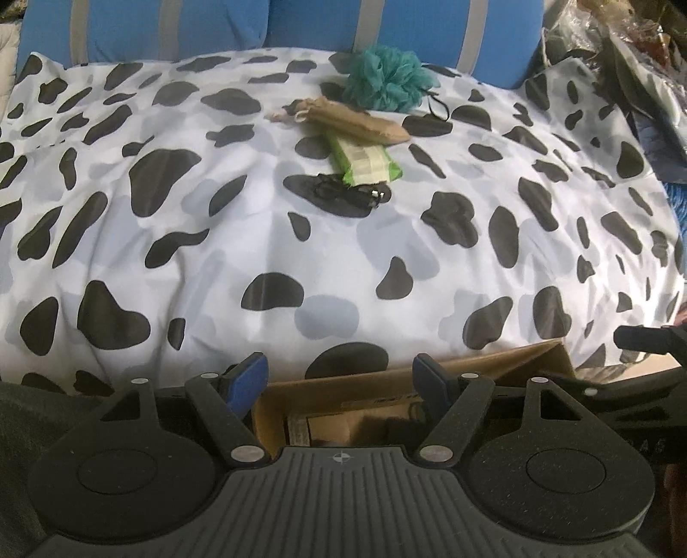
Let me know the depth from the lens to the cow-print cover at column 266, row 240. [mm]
It's 250 mm away.
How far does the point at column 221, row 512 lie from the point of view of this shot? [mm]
Somewhere near 43 mm.
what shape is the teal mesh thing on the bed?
it's a roundish, ruffled puff.
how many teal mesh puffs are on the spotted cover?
just one
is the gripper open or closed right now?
it's open
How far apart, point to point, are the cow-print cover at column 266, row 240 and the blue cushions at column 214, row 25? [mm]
It comes to 506 mm.
